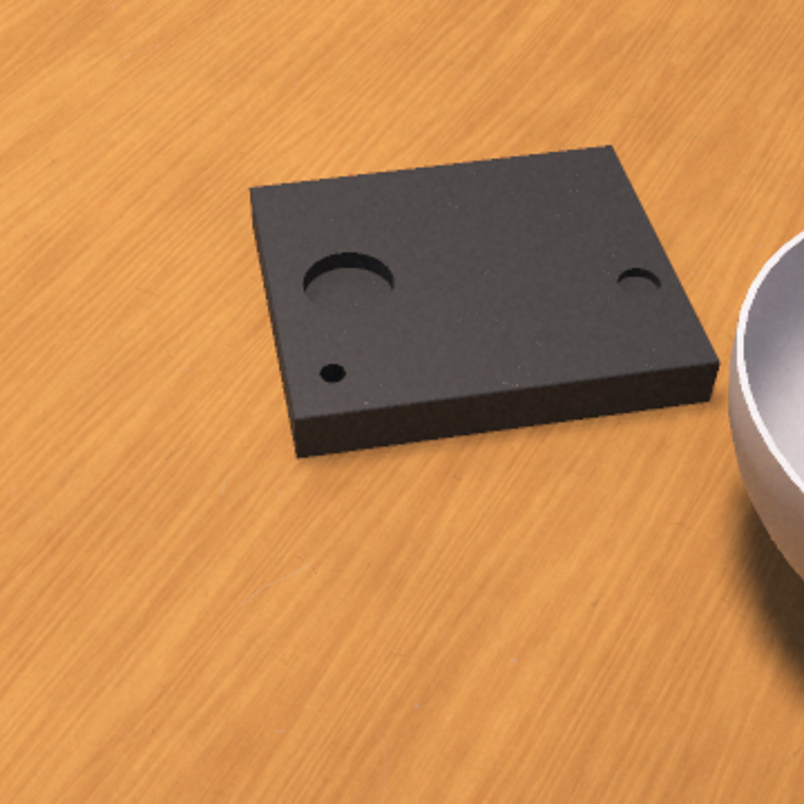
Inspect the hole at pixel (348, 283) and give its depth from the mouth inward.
0.3in
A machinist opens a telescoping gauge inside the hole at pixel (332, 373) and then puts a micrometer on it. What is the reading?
0.4in
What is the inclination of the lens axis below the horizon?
48 deg
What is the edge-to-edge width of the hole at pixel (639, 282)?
0.6in
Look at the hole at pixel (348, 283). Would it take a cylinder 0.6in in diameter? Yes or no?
Yes
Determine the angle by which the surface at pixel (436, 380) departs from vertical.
90 deg
